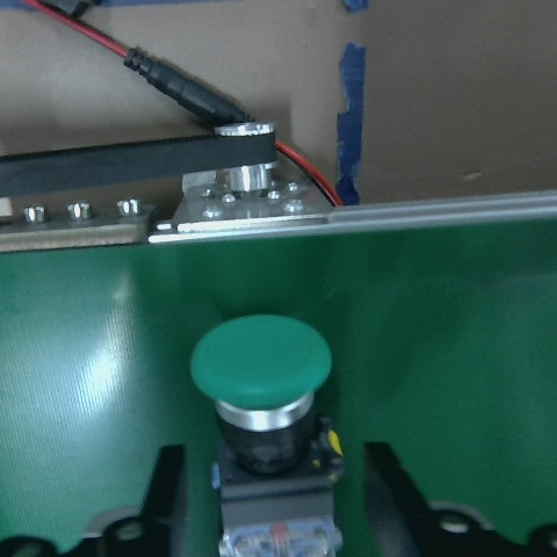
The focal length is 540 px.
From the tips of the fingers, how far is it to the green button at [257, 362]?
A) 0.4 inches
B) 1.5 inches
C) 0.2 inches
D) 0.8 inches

B

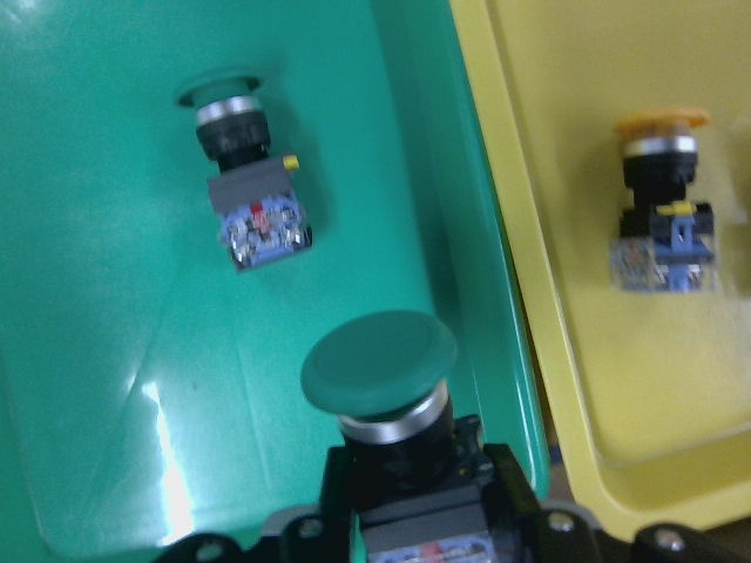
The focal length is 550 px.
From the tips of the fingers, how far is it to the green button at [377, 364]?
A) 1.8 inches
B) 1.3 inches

A

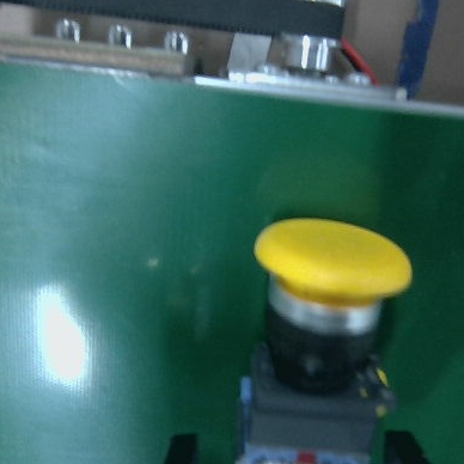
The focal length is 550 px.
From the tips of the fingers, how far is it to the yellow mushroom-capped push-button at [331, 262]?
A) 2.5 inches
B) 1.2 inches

A

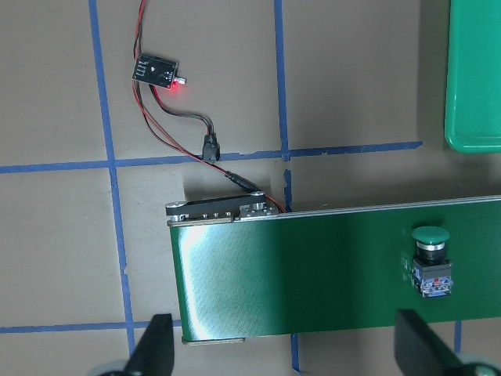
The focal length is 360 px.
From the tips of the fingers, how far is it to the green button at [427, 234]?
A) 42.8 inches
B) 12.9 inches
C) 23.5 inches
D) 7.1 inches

B

